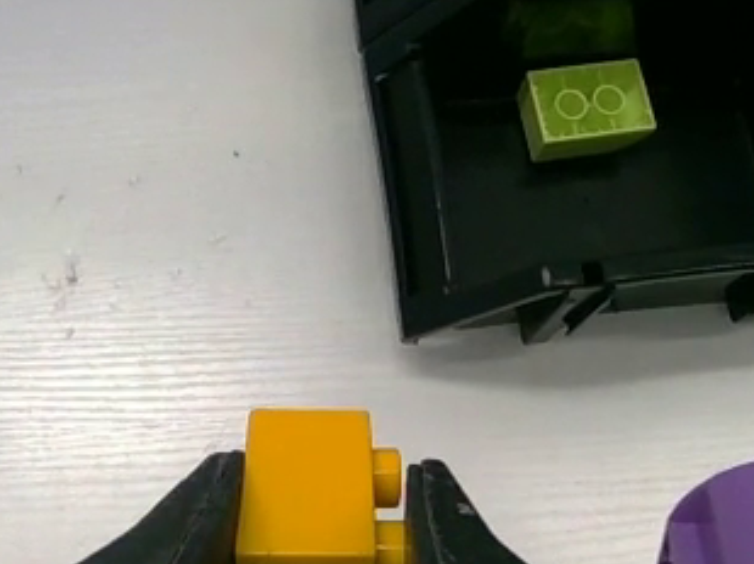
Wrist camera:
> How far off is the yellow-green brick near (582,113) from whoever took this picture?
Approximately 38.0 centimeters.
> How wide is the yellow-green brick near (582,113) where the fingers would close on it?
Best guess: 3.6 centimeters.
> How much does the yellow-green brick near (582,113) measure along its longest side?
Best guess, 5.2 centimeters.
